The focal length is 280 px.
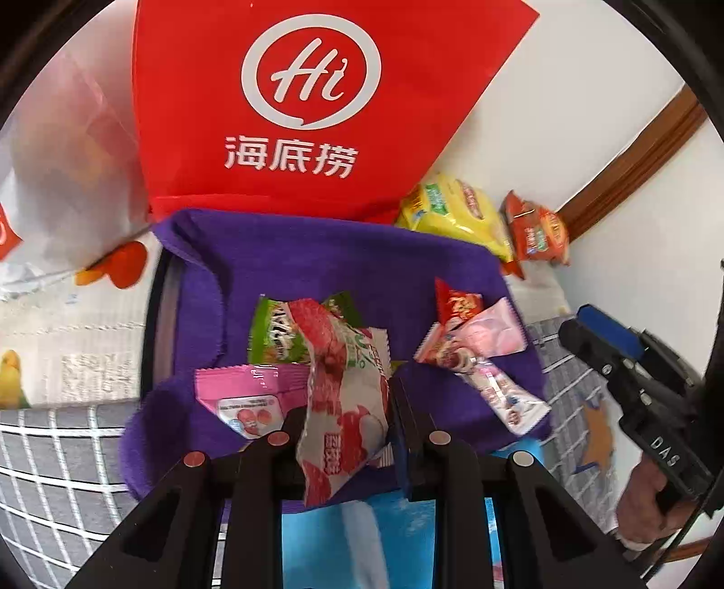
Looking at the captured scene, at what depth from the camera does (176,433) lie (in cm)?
13.7

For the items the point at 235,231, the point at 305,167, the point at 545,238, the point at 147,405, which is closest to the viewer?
the point at 147,405

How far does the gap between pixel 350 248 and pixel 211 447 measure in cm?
19.8

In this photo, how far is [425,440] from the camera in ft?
0.26

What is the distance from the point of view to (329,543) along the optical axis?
145 millimetres

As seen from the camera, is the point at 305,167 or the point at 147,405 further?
the point at 305,167

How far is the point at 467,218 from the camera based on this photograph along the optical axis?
303 millimetres

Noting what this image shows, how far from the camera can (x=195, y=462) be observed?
6.1cm

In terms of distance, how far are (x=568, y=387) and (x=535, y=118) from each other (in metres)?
0.38

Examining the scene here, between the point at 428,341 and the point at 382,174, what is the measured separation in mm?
146

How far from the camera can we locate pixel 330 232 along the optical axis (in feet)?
0.76

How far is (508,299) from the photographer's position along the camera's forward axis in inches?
11.10

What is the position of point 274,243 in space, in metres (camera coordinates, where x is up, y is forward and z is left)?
(0.060, 0.221, 0.069)

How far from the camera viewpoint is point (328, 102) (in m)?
0.14

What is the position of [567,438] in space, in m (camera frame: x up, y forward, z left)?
(-0.162, 0.259, -0.275)

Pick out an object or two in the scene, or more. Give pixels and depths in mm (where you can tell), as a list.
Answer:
- pink packet (249,394): 115 mm
- green packet (276,335)
- red-and-white lychee snack packet (344,390): 93 mm
- purple cloth (317,258): 239 mm

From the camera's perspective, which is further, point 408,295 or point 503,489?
point 408,295

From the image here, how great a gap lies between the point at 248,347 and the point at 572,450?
404 millimetres
